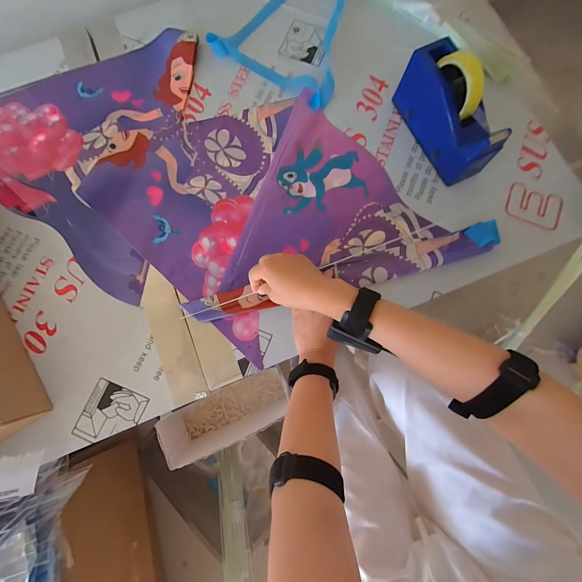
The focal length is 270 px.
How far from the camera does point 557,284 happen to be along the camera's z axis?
1.917ft

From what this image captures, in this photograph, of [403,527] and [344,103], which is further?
[344,103]

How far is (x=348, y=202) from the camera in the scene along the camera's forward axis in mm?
484

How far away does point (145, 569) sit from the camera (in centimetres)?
67.2

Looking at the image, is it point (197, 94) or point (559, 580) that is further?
point (197, 94)

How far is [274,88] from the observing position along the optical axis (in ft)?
1.742

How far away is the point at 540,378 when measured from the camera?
0.766ft

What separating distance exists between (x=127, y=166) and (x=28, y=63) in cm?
33.2

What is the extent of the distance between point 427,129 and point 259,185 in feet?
1.017

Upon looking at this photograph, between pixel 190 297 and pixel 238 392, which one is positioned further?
pixel 238 392

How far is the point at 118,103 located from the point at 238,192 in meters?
0.309

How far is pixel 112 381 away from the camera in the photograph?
1.438 ft

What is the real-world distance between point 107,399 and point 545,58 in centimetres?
207.1

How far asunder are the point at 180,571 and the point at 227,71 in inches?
50.94

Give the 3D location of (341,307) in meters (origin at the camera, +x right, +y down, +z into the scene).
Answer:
(0.058, 0.019, 0.312)

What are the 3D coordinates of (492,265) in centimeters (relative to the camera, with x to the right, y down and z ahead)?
(31.5, -4.0, 42.3)

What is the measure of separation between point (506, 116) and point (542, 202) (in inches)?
7.21

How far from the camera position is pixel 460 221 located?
471mm

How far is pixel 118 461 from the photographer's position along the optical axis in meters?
0.684

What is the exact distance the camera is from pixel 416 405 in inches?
14.59

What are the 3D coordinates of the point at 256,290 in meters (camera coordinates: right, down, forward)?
(-0.054, 0.000, 0.428)

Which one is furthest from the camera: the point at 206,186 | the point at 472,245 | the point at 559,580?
the point at 206,186

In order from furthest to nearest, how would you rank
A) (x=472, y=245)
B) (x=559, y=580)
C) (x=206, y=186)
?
(x=206, y=186) > (x=472, y=245) > (x=559, y=580)
